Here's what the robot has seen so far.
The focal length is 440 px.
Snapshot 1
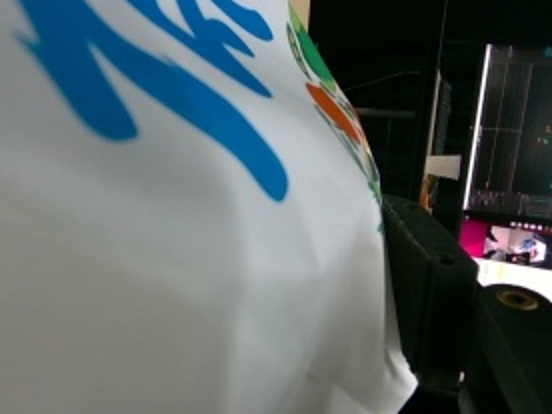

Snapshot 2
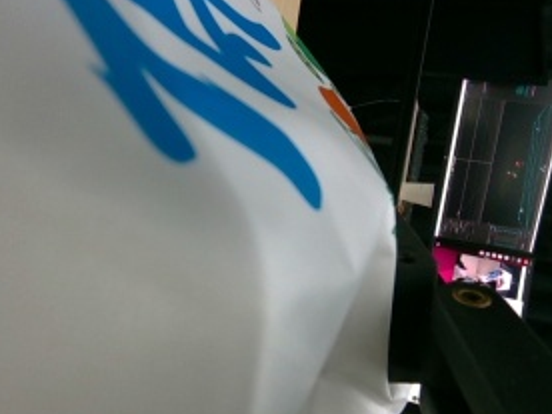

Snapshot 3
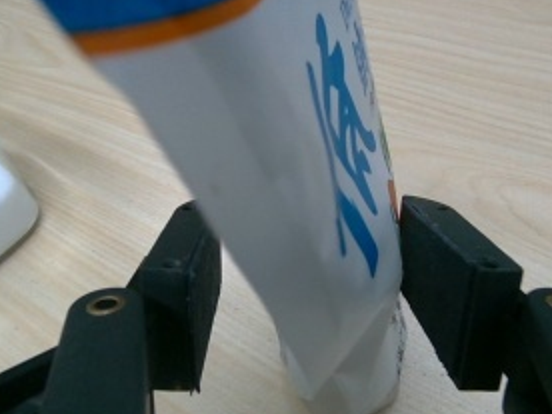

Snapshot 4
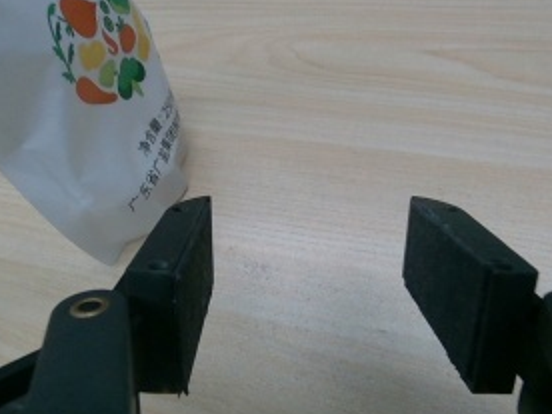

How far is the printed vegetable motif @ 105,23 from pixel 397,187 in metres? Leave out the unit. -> 0.12
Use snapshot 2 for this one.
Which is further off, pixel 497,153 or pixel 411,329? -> pixel 497,153
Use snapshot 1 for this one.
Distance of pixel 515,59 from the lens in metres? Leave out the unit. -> 1.39
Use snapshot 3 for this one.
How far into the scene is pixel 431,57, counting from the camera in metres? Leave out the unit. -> 0.27
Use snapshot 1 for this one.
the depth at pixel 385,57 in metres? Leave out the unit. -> 1.72
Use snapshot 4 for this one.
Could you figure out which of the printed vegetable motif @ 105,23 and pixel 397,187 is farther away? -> pixel 397,187
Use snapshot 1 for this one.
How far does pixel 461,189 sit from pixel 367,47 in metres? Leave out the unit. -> 0.66
